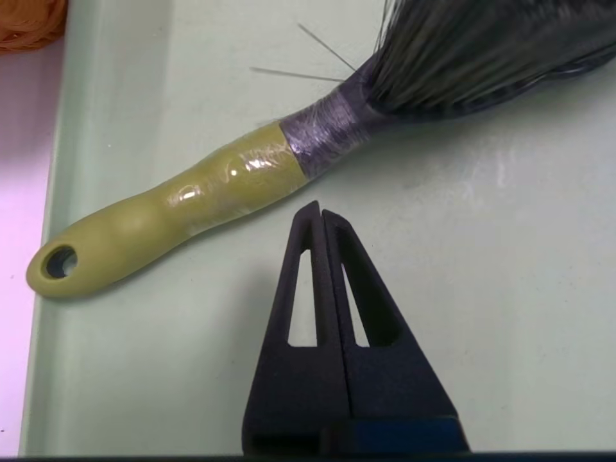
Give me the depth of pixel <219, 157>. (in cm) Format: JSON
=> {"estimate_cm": 15.7}
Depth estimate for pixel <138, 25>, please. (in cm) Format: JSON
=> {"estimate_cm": 19.1}
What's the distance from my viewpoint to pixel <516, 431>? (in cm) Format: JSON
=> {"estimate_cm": 16.8}
